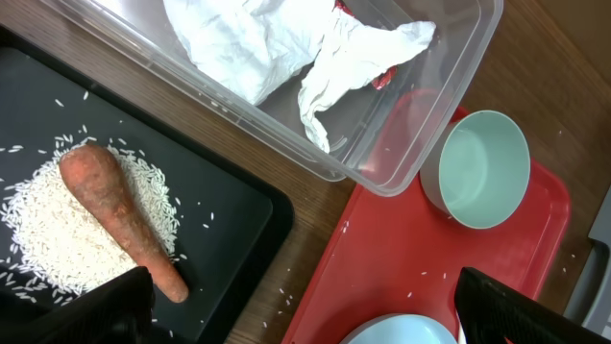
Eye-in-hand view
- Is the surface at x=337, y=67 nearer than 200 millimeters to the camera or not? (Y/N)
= N
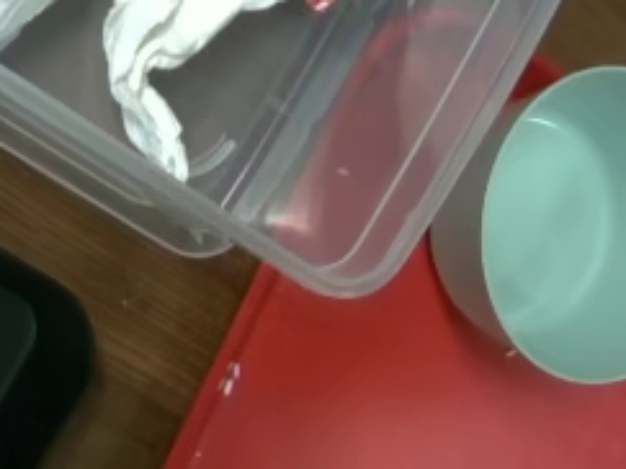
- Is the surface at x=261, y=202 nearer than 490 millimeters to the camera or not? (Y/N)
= Y
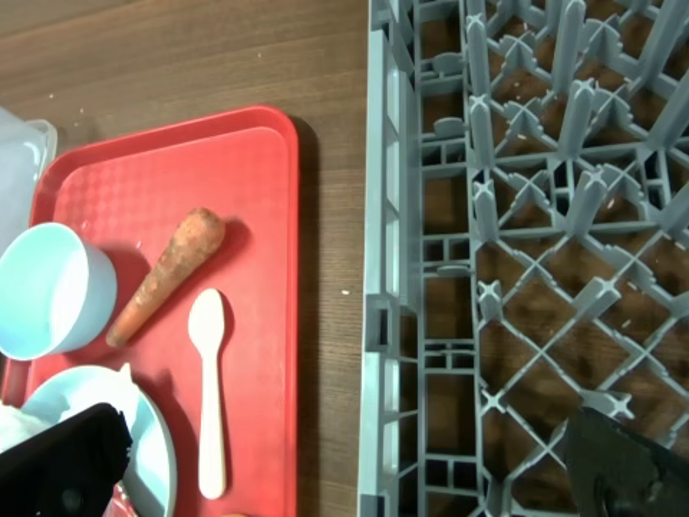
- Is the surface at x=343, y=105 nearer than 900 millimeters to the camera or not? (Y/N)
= Y
